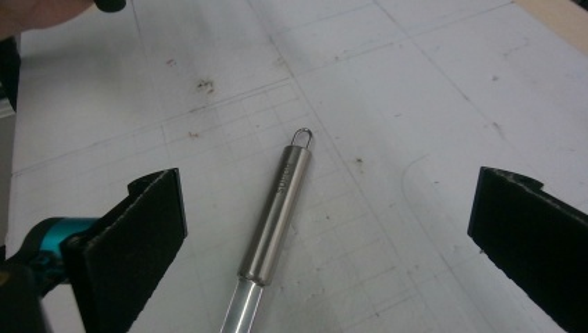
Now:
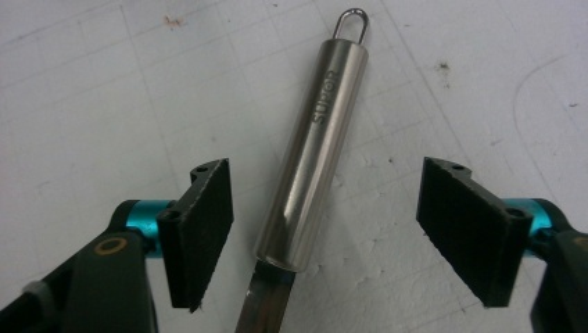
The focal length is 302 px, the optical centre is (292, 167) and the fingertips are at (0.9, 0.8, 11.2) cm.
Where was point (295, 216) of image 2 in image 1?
[265, 248]
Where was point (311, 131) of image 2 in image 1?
[276, 197]
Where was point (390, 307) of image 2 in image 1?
[329, 314]
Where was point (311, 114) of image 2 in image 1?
[276, 188]
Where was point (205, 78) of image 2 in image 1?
[212, 168]
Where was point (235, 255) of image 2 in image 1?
[224, 282]
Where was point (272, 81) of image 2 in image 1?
[254, 169]
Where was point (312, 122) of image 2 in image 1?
[277, 192]
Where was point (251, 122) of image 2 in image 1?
[239, 195]
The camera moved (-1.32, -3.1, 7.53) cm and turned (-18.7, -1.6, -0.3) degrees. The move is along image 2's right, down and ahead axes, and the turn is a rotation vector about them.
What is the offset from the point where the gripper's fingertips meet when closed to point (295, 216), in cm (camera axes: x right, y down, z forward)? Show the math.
Match in image 1: (265, 248)
Lens distortion: small
Corrected for the turn = (265, 248) rotated by (18.7, 1.6, 0.3) degrees = (274, 147)
Shift in y = 147 - 216 = -69 px
Pixels from centre = 147 - 167 = -20 px
Depth = (focal length · move down - pixels from centre · move ahead) / shift = (302 · (-3.1) - (-20) · 7.53) / (-69) = (-936.2 - (-150.6)) / (-69) = -785.6 / (-69) = 11.4 cm
Right of the camera = (x - centre x) · depth / focal length = (295 - 292) · 11.4 / 302 = 0.1 cm
Down from the camera = (y - centre y) · depth / focal length = (216 - 167) · 11.4 / 302 = 1.8 cm
From the fingertips = (right, down, depth) - fingertips = (0.1, 1.8, 11.4) - (0.9, 0.8, 11.2) = (-0.8, 1.0, 0.2) cm
Would the fingertips close on that exact spot? maybe
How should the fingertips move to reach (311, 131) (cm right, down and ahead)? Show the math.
Match in image 1: (276, 197)
Lens distortion: small
Corrected for the turn = (276, 197) rotated by (18.7, 1.6, 0.3) degrees = (284, 97)
Shift in y = 97 - 131 = -34 px
Pixels from centre = 97 - 167 = -70 px
Depth = (focal length · move down - pixels from centre · move ahead) / shift = (302 · (-3.1) - (-70) · 7.53) / (-34) = (-936.2 - (-527.1)) / (-34) = -409.1 / (-34) = 12.0 cm
Right of the camera = (x - centre x) · depth / focal length = (311 - 292) · 12.0 / 302 = 0.8 cm
Down from the camera = (y - centre y) · depth / focal length = (131 - 167) · 12.0 / 302 = -1.4 cm
From the fingertips = (right, down, depth) - fingertips = (0.8, -1.4, 12.0) - (0.9, 0.8, 11.2) = (-0.1, -2.2, 0.8) cm
Would the fingertips close on that exact spot? no
